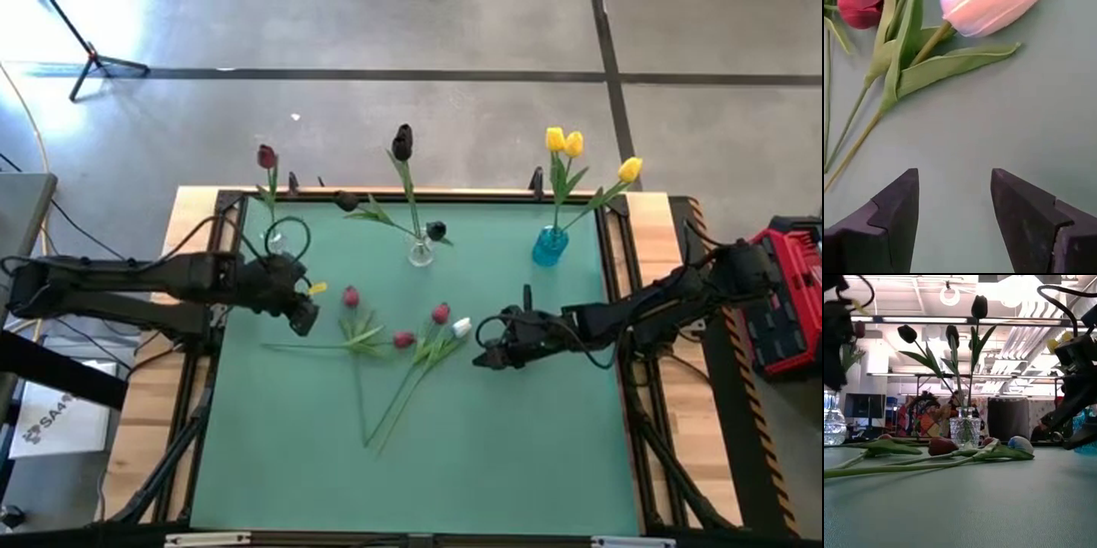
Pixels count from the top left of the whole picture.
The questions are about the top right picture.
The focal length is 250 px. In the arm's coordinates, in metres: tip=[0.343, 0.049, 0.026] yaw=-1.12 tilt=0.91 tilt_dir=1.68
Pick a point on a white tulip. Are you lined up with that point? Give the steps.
White tulip: pixel (985, 13)
Spot straight below the gripper: (1003, 168)
Offset right in the picture ≈ 0.004 m
Offset up in the picture ≈ 0.072 m
Picture right, in the arm's axes = (cos(yaw), sin(yaw)) = (cos(-1.12), sin(-1.12)) = (0.436, -0.900)
Picture up, in the arm's axes = (-sin(yaw), cos(yaw)) = (0.900, 0.436)
Move = offset right * picture right + offset up * picture up = 0.004 * (0.436, -0.900) + 0.072 * (0.900, 0.436) = (0.067, 0.028) m
Goal = tip + move = (0.343, 0.049) + (0.067, 0.028) = (0.410, 0.077) m
Length of the move = sqrt(0.067^2 + 0.028^2) = 0.073 m
Lined up (within 0.02 m)? 0.073 >= 0.02, so no
